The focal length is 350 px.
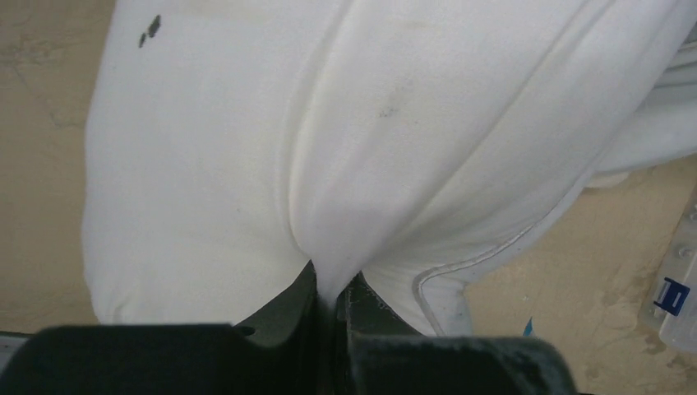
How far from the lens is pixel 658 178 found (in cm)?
31.3

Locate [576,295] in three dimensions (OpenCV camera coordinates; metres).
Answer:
(0.214, 0.091, 0.337)

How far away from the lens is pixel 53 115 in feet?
1.100

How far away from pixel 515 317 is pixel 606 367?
0.353ft

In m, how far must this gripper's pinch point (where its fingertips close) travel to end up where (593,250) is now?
0.295

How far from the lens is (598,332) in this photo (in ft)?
1.123

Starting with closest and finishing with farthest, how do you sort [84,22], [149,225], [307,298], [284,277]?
[307,298], [284,277], [149,225], [84,22]

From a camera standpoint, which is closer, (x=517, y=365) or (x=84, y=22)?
(x=517, y=365)

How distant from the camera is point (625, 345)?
343mm

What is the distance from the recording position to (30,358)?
3.1 centimetres

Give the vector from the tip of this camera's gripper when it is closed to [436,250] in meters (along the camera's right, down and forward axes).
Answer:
(0.048, 0.000, 0.022)

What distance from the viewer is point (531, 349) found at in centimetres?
3.2

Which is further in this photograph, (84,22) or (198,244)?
(84,22)

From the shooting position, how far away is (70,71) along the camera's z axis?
0.327 meters

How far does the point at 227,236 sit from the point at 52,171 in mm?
289

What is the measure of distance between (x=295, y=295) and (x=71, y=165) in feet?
1.198

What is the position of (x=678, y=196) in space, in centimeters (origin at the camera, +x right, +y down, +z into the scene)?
(29.2, -0.4, 31.5)

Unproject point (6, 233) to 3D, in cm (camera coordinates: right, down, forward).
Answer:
(-35.8, 3.4, 36.1)

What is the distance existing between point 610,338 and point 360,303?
372 mm

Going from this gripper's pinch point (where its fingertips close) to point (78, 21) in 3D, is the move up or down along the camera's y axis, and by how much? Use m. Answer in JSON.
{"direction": "up", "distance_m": 0.187}

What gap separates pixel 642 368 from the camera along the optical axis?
0.346 meters

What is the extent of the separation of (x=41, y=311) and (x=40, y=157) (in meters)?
0.167

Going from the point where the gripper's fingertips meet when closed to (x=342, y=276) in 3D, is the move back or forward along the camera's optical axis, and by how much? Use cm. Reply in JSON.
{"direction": "back", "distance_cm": 3.3}

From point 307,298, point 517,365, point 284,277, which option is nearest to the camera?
point 517,365

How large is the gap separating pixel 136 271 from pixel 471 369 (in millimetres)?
221

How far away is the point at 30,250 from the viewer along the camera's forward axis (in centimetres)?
36.3

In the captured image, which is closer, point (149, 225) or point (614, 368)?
point (149, 225)
